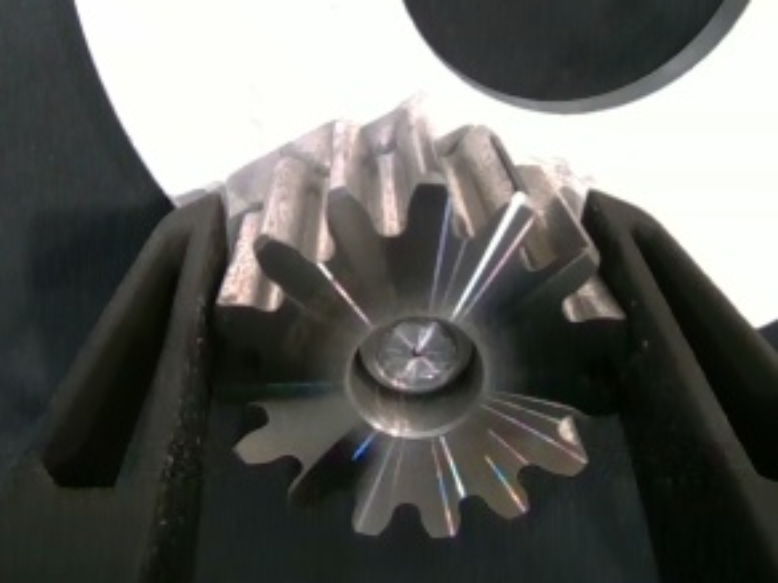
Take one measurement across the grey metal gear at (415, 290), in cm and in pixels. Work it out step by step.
Actual size ~ 5.6 cm
Edges: (390, 115), (452, 534)
Size in the image = sqrt((452 - 390)**2 + (534 - 115)**2) = 424 px
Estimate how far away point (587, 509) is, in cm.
15.7
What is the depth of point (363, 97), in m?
0.12
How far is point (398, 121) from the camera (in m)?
0.12
